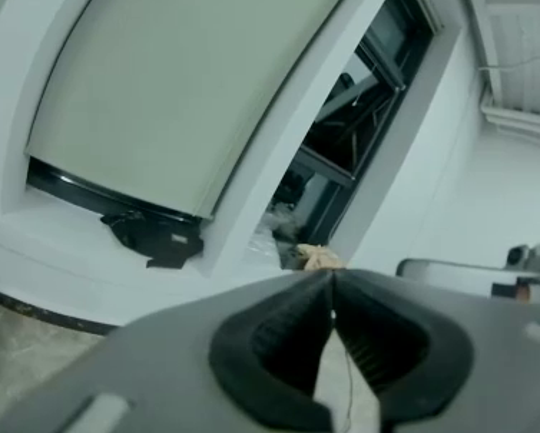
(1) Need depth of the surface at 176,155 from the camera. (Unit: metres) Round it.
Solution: It's about 0.72 metres away.
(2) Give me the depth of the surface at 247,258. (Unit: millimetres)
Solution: Roughly 1138 millimetres.
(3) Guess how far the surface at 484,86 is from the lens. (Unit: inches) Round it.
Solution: Roughly 50 inches from the viewpoint.
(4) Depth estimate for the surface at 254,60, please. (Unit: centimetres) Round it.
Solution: Estimated at 65 centimetres.
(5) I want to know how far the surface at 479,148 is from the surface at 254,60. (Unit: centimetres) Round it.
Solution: Estimated: 267 centimetres.
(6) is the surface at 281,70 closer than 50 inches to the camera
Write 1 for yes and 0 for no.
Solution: 1
